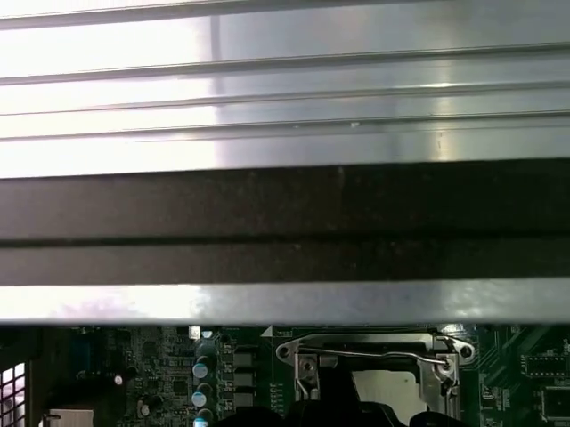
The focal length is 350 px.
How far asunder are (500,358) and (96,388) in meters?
0.221

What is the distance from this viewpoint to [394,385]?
0.185 m

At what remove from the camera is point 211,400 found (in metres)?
0.193

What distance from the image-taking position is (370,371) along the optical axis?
18.6cm

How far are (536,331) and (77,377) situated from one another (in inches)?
10.00

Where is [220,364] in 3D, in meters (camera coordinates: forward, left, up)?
(0.192, 0.036, -0.080)

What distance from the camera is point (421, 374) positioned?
7.29 inches

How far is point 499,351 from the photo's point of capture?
0.614 feet

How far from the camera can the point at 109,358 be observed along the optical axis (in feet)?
0.645

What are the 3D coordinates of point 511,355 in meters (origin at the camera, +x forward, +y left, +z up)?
(0.187, -0.121, -0.073)

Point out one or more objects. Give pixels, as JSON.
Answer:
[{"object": "wire locking lever", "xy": [370, 354]}]

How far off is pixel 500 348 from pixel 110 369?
214mm

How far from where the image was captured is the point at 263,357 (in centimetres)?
19.1

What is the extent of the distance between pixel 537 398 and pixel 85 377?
0.813ft

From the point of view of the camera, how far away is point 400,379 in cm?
18.5
